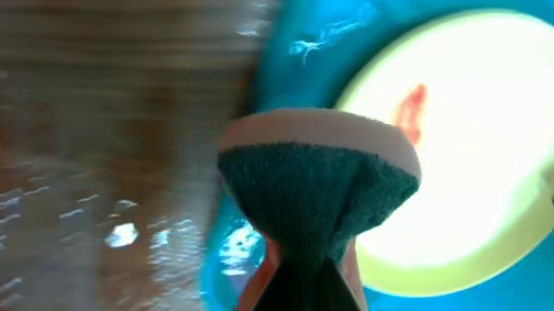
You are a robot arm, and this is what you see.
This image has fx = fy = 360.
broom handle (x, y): broom handle not found
depth to the spot at pixel <9, 217>: 20.2 centimetres
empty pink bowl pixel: empty pink bowl not visible
viewer distance to the spot at pixel <389, 277>: 24.3 centimetres
